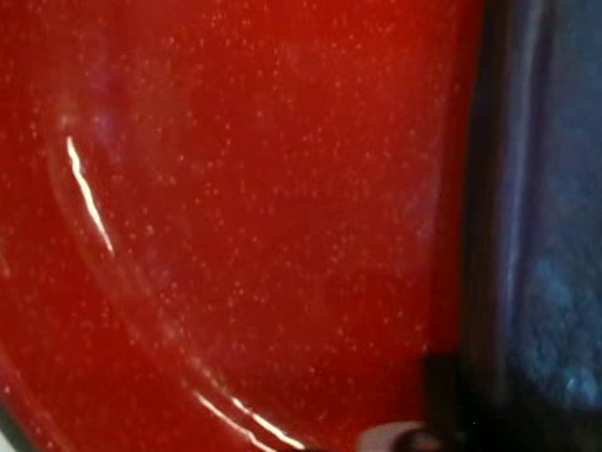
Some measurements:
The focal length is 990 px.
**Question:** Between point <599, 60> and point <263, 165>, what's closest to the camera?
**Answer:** Point <599, 60>.

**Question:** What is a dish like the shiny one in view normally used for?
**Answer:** It is normally used for holding or serving food.

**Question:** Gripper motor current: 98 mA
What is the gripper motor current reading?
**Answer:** The gripper motor current is 98 mA.

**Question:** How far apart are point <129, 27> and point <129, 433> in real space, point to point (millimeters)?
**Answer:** 82 mm.

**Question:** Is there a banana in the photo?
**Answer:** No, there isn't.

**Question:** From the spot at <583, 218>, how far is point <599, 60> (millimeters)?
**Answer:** 28 mm.

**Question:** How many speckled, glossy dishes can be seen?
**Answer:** Just one.

